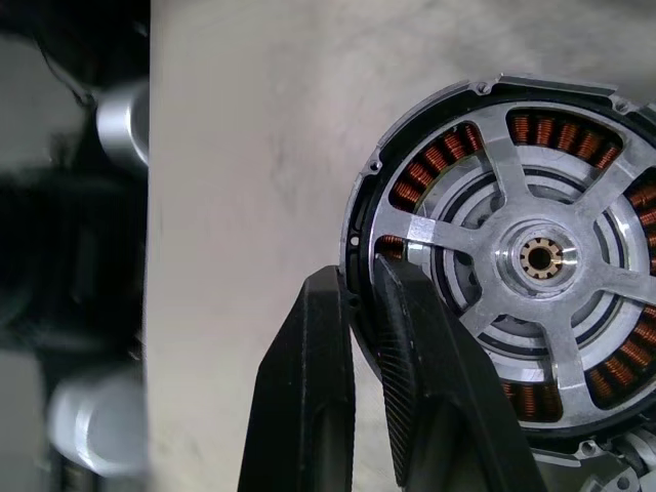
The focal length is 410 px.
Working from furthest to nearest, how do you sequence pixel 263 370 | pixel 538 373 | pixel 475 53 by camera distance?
pixel 475 53 > pixel 538 373 > pixel 263 370

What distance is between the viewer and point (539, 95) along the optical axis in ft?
0.298

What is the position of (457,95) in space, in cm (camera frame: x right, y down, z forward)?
(3.1, -3.5, 9.3)

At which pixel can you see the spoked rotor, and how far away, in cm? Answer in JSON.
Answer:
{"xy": [540, 258], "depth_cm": 8.6}

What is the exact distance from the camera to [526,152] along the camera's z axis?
0.091m

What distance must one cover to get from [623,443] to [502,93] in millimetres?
80

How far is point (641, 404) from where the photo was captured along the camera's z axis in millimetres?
80

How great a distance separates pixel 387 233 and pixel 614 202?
0.158ft

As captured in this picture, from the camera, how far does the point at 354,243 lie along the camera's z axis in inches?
3.80

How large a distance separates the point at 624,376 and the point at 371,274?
0.057 meters

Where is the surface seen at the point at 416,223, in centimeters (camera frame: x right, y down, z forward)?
(2.2, -0.5, 9.5)

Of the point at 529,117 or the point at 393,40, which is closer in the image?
the point at 529,117

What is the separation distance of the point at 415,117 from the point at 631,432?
0.082 m

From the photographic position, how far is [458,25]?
0.133 m

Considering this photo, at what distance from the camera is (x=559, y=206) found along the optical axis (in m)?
0.086

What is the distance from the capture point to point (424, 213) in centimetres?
9.7

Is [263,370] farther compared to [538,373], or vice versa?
[538,373]

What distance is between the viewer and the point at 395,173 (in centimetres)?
9.6
